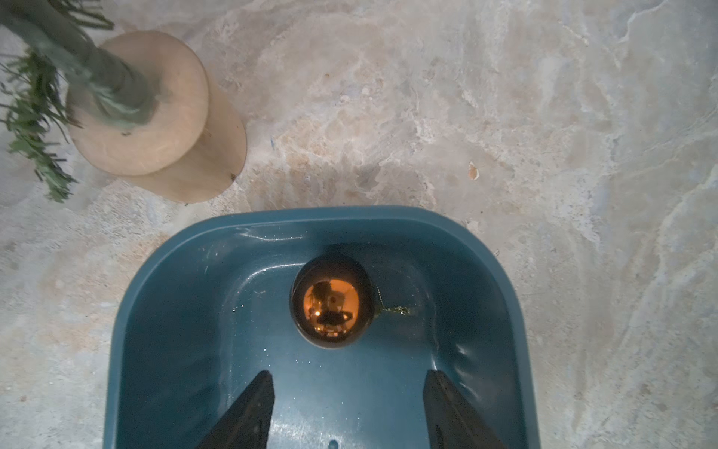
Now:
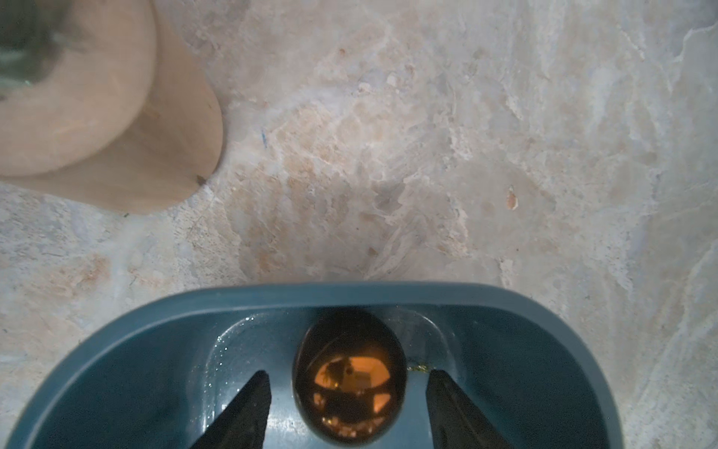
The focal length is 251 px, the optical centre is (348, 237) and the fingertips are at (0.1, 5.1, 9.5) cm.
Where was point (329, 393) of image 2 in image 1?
[315, 306]
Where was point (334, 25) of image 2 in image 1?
[320, 58]
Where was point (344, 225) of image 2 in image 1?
[333, 201]
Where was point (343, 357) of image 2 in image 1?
[325, 280]
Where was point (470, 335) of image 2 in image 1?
[433, 275]
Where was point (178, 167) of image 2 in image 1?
[220, 167]
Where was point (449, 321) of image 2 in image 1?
[418, 268]
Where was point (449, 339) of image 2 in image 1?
[420, 284]
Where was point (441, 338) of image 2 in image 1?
[413, 284]
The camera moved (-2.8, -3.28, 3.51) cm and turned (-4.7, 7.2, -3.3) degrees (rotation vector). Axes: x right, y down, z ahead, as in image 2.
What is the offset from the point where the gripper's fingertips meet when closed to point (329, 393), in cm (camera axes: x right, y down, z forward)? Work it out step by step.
Same point in image 1: (315, 306)
Lens distortion: small
Corrected for the turn = (315, 306) rotated by (4.7, -7.2, 3.3) degrees = (280, 283)
Parallax in y = 283 − 393 = -110 px
Pixels from centre = 283 − 237 = 46 px
Depth = (focal length × move down − pixels from centre × move ahead) / parallax = (251 × (-3.28) − 46 × 3.51) / (-110) = (-823.28 − 161.46) / (-110) = -984.74 / (-110) = 9.0 cm
Right of the camera ≈ -0.7 cm
Down from the camera ≈ 5.2 cm
Offset = (right, down, depth) − fingertips = (-0.7, 5.2, 9.0) − (0.1, 5.1, 9.5) = (-0.8, 0.1, -0.5) cm
Would the fingertips close on that exact spot? yes
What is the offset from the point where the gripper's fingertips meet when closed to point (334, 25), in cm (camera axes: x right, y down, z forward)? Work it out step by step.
Same point in image 1: (320, 58)
Lens distortion: small
Corrected for the turn = (320, 58) rotated by (4.7, -7.2, 3.3) degrees = (296, 18)
Parallax in x = 296 − 334 = -38 px
Pixels from centre = 296 − 348 = -52 px
Depth = (focal length × move right − pixels from centre × move ahead) / parallax = (251 × (-2.8) − (-52) × 3.51) / (-38) = (-702.8 − (-182.52)) / (-38) = -520.28 / (-38) = 13.7 cm
Right of the camera ≈ -0.8 cm
Down from the camera ≈ -10.8 cm
Offset = (right, down, depth) − fingertips = (-0.8, -10.8, 13.7) − (0.1, 5.1, 9.5) = (-0.9, -15.9, 4.2) cm
Would the fingertips close on that exact spot? no
